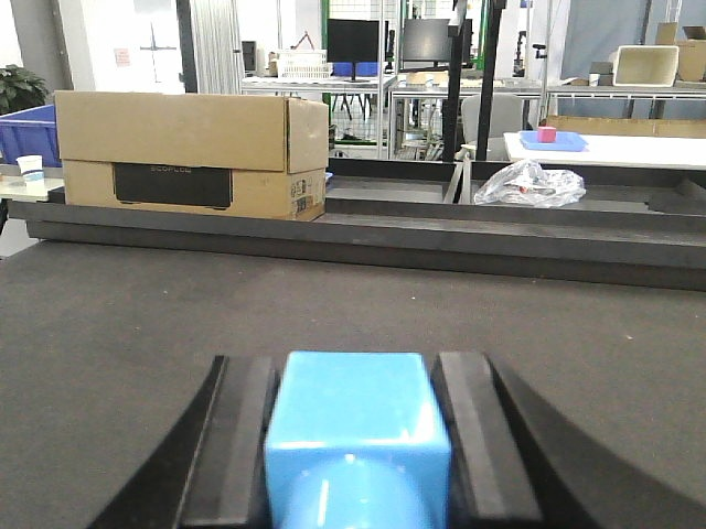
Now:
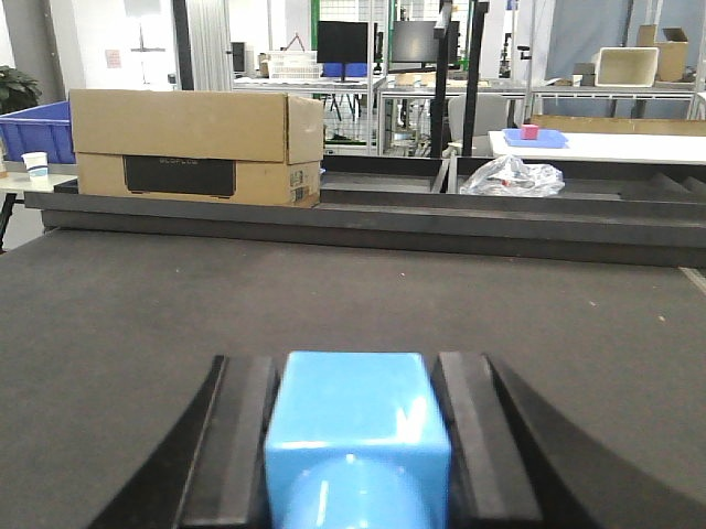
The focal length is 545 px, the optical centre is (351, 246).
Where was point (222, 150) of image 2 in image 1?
[217, 158]
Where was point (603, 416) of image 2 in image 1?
hidden
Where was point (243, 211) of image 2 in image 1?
[240, 223]
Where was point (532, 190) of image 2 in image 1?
[552, 198]
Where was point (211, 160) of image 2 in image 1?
[205, 168]
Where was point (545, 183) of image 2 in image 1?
[566, 191]
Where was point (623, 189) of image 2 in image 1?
[650, 197]
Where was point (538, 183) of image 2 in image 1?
[559, 191]
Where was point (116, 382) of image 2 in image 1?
[85, 429]
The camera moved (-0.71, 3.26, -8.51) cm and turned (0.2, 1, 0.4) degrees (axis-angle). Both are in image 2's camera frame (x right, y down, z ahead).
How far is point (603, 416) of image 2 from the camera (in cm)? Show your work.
Match in image 1: hidden, so can't triangulate
Depth ≈ 59.1 cm
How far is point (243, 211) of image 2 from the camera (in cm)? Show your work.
Match in image 1: (240, 223)
Lens distortion: small
Corrected for the turn = (240, 223) rotated by (-0.2, -1, -0.4) degrees = (230, 226)
Parallax in y = 226 - 211 = 15 px
Pixels from centre = 226 - 246 = -20 px
Depth = (focal length · move down - pixels from centre · move ahead) / parallax = (545 · 3.26 - (-20) · (-8.51)) / 15 = (1776.7 - 170.2) / 15 = 1606.5 / 15 = 107.1 cm
